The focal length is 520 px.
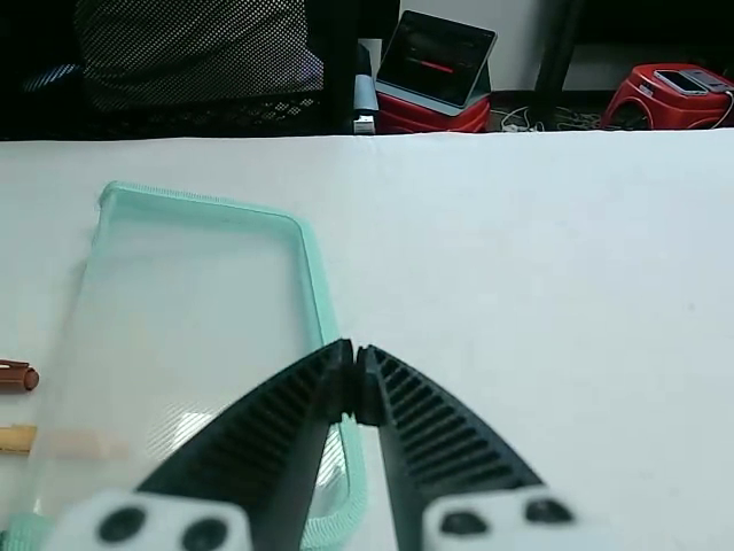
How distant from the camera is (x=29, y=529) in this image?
0.208 metres

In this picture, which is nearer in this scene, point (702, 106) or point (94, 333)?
point (94, 333)

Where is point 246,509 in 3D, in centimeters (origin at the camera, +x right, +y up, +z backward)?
(-2.1, -3.6, -8.0)

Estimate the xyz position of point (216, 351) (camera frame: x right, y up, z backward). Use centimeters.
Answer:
(-9.0, -4.2, -28.3)

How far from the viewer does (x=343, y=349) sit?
0.135 metres

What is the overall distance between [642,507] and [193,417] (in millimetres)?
212

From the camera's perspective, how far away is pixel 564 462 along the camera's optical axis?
0.807 ft

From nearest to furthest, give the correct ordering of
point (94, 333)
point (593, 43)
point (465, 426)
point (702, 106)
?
point (465, 426) → point (94, 333) → point (702, 106) → point (593, 43)

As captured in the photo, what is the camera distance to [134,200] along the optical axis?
378 millimetres

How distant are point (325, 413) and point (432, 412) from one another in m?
0.025

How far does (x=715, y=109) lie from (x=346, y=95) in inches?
44.99

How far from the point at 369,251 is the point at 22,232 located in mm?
234

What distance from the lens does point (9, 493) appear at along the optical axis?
0.219m

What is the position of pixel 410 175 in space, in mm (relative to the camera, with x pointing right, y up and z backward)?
(25, 84, -432)

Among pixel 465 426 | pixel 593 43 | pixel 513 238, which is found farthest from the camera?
pixel 593 43

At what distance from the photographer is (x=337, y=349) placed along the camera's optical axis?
0.443ft

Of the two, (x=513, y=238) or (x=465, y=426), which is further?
(x=513, y=238)

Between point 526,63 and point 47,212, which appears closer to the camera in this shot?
point 47,212

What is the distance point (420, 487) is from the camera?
8.7 centimetres

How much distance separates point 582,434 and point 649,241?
0.191m

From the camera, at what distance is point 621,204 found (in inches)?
16.45

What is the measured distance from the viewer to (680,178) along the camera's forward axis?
0.454 metres

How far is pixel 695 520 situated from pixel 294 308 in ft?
0.743
